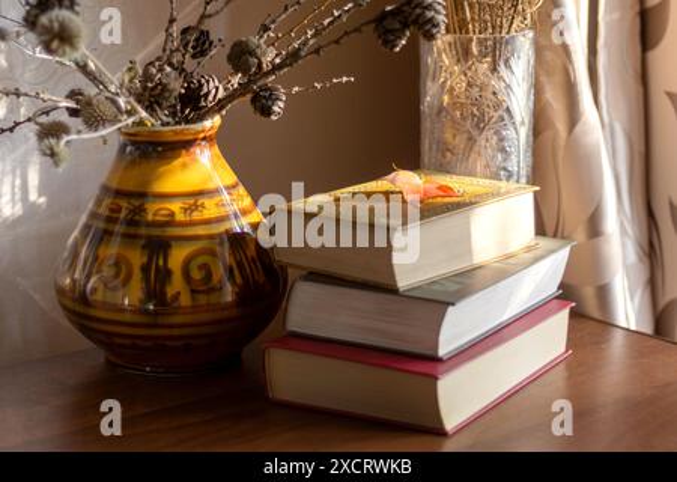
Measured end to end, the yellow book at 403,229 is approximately 19 cm.
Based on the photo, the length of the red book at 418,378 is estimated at 21 cm.
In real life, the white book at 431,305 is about 19 cm long.
